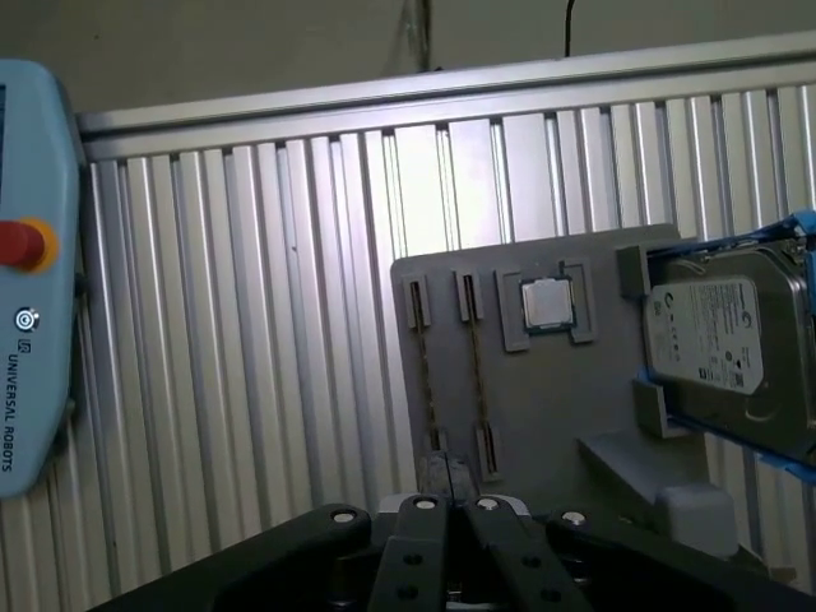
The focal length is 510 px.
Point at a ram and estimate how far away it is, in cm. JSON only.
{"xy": [478, 375], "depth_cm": 35.4}
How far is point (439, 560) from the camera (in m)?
0.087
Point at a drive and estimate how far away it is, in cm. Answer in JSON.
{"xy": [727, 351], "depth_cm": 26.0}
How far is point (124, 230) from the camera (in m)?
0.370
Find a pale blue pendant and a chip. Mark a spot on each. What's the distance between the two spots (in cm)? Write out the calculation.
Pale blue pendant: pixel (26, 255), depth ~ 31.7 cm
Chip: pixel (548, 305), depth ~ 34.4 cm
Difference in the image plane ~ 34.0 cm
Depth difference = 34.4 - 31.7 = 2.7 cm
Total distance = sqrt(difference in the image plane**2 + depth difference**2) = sqrt(34.0**2 + 2.7**2) = 34.1 cm
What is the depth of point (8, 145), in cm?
33.1
